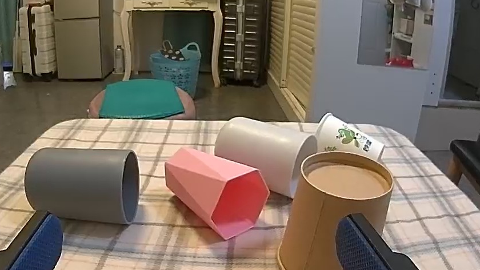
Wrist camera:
- From the camera's view, which way should the grey cup seen at x=69, y=183 not be slid if it is meant to get closer to the white cup seen at x=336, y=134 sideways: right or left?
(a) right
(b) left
- (b)
- Which way would you flick the grey cup seen at x=69, y=183, left or right from the camera's view, to widen its gap to the brown paper cup seen at x=339, y=183?
(a) right
(b) left
- (b)
- If the camera's far clipping plane were pulled steadily inward, which of the brown paper cup seen at x=339, y=183 or the white cup seen at x=336, y=134 would get clipped first?
(a) the brown paper cup
(b) the white cup
- (b)
